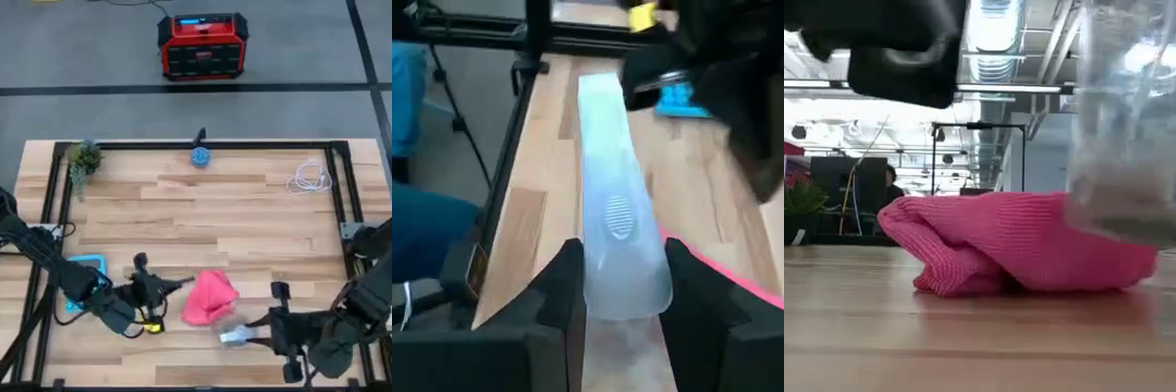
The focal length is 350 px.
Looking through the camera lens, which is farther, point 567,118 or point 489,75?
point 489,75

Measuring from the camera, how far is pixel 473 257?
335 millimetres

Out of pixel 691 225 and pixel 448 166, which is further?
pixel 448 166

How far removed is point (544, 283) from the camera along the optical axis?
0.073 metres

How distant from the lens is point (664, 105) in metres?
0.534

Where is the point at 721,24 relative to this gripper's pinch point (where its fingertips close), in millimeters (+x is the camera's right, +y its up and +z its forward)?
(89, 147, 153)

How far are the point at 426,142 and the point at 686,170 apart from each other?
1380 millimetres

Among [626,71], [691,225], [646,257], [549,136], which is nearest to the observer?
[646,257]

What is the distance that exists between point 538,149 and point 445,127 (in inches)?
50.82

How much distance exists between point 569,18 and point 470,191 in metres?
0.893

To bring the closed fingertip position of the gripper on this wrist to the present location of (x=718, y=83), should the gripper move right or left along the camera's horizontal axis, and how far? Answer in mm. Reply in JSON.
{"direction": "right", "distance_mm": 87}

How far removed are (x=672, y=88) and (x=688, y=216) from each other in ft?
0.721

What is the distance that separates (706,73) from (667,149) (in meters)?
0.238

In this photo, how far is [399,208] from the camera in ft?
1.985

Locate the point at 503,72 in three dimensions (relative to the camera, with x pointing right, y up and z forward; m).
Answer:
(-0.446, 0.654, 1.869)

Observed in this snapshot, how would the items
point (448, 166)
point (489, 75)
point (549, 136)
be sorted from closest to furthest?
point (549, 136) → point (448, 166) → point (489, 75)

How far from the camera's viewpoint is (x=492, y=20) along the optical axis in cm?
65.4

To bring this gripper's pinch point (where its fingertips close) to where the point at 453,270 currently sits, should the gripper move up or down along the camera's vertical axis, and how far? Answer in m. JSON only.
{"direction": "down", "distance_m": 0.050}

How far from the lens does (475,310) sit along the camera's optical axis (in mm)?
352

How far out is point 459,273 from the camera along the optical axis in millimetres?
323

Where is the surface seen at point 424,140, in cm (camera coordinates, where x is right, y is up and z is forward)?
(-72.4, 24.3, 156.0)

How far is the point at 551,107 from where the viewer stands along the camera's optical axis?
0.546m

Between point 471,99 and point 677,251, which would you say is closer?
point 677,251

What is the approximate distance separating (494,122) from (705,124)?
4.200ft

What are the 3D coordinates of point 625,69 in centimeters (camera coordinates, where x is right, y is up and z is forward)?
(2.8, 9.6, 26.6)

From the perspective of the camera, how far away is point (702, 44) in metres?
0.268

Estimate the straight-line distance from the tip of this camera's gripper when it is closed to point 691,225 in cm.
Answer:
33.7
